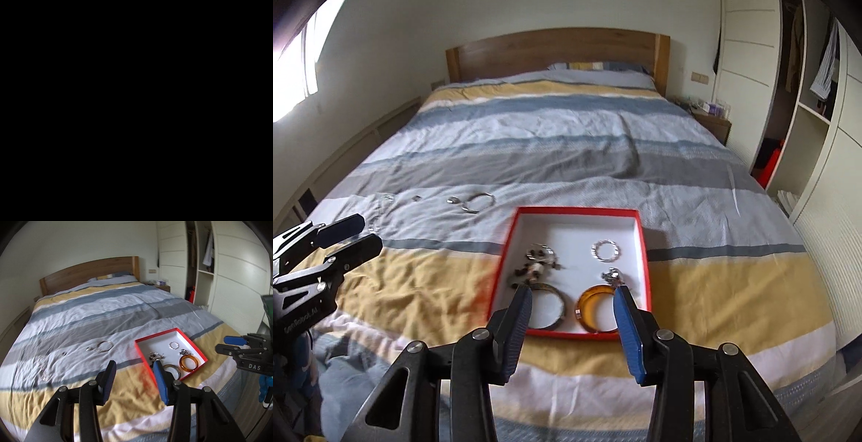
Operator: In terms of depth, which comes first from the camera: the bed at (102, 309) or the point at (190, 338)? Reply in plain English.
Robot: The point at (190, 338), I think.
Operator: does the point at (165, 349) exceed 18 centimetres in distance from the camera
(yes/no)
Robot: yes
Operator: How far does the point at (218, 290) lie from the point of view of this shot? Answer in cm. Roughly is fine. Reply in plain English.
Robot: Around 90 centimetres.
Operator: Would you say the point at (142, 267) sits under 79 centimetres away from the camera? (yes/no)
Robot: no
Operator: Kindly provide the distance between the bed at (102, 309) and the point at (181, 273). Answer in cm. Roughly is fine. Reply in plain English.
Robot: That's roughly 144 centimetres.
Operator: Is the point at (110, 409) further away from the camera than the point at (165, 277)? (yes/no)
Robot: no
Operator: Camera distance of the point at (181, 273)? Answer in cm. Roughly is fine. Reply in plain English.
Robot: Close to 137 centimetres.
